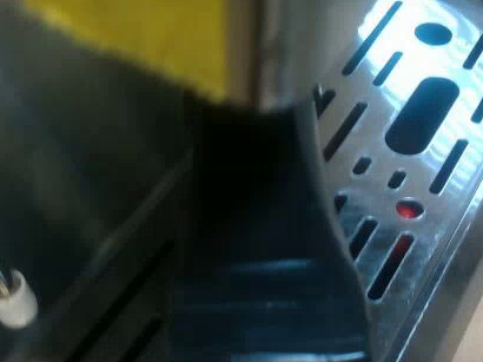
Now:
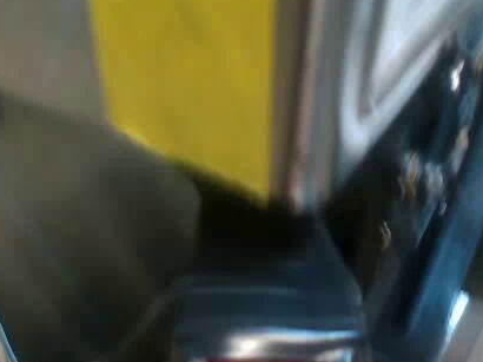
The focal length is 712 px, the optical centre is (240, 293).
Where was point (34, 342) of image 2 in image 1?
[16, 238]
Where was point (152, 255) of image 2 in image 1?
[141, 136]
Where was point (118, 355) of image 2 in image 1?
[111, 245]
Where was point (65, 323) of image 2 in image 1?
[49, 216]
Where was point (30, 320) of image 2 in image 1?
[8, 215]
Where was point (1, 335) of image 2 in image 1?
out of view
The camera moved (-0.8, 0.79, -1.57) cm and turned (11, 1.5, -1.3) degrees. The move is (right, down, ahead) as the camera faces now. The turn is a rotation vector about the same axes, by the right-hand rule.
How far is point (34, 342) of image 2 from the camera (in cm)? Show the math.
In image 1: (16, 238)
Lens distortion: small
Corrected for the turn = (16, 238) rotated by (-11, -1.5, 1.3) degrees = (-6, 370)
Parallax in x = -6 - 34 = -40 px
Pixels from centre = -6 - 240 = -246 px
Depth = (focal length · move right - pixels from centre · move ahead) / parallax = (712 · (-0.8) - (-246) · (-1.57)) / (-40) = (-569.6 - 386.22) / (-40) = -955.82 / (-40) = 23.9 cm
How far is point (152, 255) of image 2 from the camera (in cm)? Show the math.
In image 1: (141, 136)
Lens distortion: small
Corrected for the turn = (141, 136) rotated by (-11, -1.5, 1.3) degrees = (126, 272)
Parallax in x = 126 - 152 = -26 px
Pixels from centre = 126 - 240 = -114 px
Depth = (focal length · move right - pixels from centre · move ahead) / parallax = (712 · (-0.8) - (-114) · (-1.57)) / (-26) = (-569.6 - 178.98) / (-26) = -748.58 / (-26) = 28.8 cm
